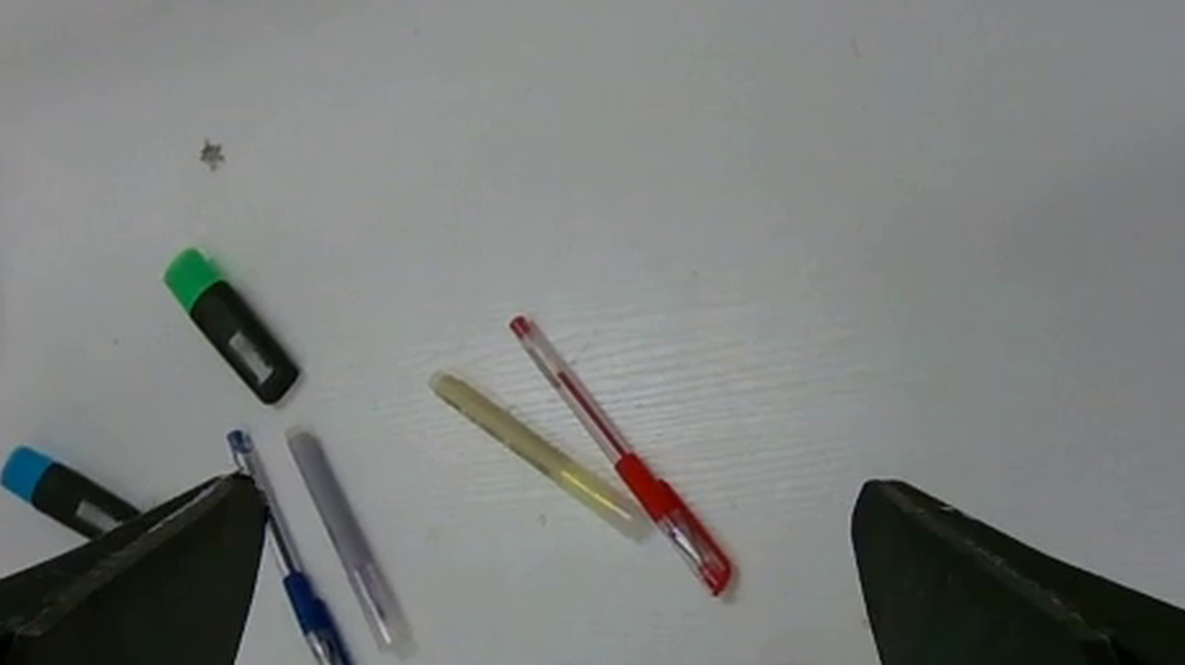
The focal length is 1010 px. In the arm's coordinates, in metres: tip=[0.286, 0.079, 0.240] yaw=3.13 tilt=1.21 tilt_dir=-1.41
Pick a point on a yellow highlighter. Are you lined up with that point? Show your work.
Yellow highlighter: pixel (462, 396)
Spot straight below the gripper: (845, 606)
Gap right in the picture: about -0.153 m
Gap up in the picture: about 0.094 m
Picture right, in the arm's axes = (cos(yaw), sin(yaw)) = (cos(3.13), sin(3.13)) = (-1.000, 0.012)
Picture up, in the arm's axes = (-sin(yaw), cos(yaw)) = (-0.012, -1.000)
Move = gap right * picture right + gap up * picture up = -0.153 * (-1.000, 0.012) + 0.094 * (-0.012, -1.000) = (0.152, -0.096) m
New position = tip + move = (0.286, 0.079) + (0.152, -0.096) = (0.438, -0.017) m
Distance to move = sqrt(0.152^2 + (-0.096)^2) = 0.180 m
Lined up (within 0.02 m)? 0.180 >= 0.02, so no
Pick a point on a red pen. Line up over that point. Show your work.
Red pen: pixel (658, 503)
Spot straight below the gripper: (845, 606)
Gap right in the picture: about -0.065 m
Gap up in the picture: about 0.040 m
Picture right, in the arm's axes = (cos(yaw), sin(yaw)) = (cos(3.13), sin(3.13)) = (-1.000, 0.012)
Picture up, in the arm's axes = (-sin(yaw), cos(yaw)) = (-0.012, -1.000)
Move = gap right * picture right + gap up * picture up = -0.065 * (-1.000, 0.012) + 0.040 * (-0.012, -1.000) = (0.065, -0.041) m
New position = tip + move = (0.286, 0.079) + (0.065, -0.041) = (0.351, 0.038) m
Distance to move = sqrt(0.065^2 + (-0.041)^2) = 0.077 m
Lined up before moving (within 0.02 m)? 0.077 >= 0.02, so no
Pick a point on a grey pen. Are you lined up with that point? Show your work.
Grey pen: pixel (365, 574)
Spot straight below the gripper: (845, 606)
Gap right in the picture: about -0.203 m
Gap up in the picture: about 0.021 m
Picture right, in the arm's axes = (cos(yaw), sin(yaw)) = (cos(3.13), sin(3.13)) = (-1.000, 0.012)
Picture up, in the arm's axes = (-sin(yaw), cos(yaw)) = (-0.012, -1.000)
Move = gap right * picture right + gap up * picture up = -0.203 * (-1.000, 0.012) + 0.021 * (-0.012, -1.000) = (0.203, -0.023) m
New position = tip + move = (0.286, 0.079) + (0.203, -0.023) = (0.489, 0.056) m
Distance to move = sqrt(0.203^2 + (-0.023)^2) = 0.204 m
Lined up (within 0.02 m)? 0.204 >= 0.02, so no
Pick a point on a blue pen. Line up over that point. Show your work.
Blue pen: pixel (314, 617)
Spot straight below the gripper: (845, 606)
Gap right in the picture: about -0.228 m
Gap up in the picture: about 0.002 m
Picture right, in the arm's axes = (cos(yaw), sin(yaw)) = (cos(3.13), sin(3.13)) = (-1.000, 0.012)
Picture up, in the arm's axes = (-sin(yaw), cos(yaw)) = (-0.012, -1.000)
Move = gap right * picture right + gap up * picture up = -0.228 * (-1.000, 0.012) + 0.002 * (-0.012, -1.000) = (0.228, -0.005) m
New position = tip + move = (0.286, 0.079) + (0.228, -0.005) = (0.514, 0.074) m
Distance to move = sqrt(0.228^2 + (-0.005)^2) = 0.228 m
Lined up before moving (within 0.02 m)? 0.228 >= 0.02, so no
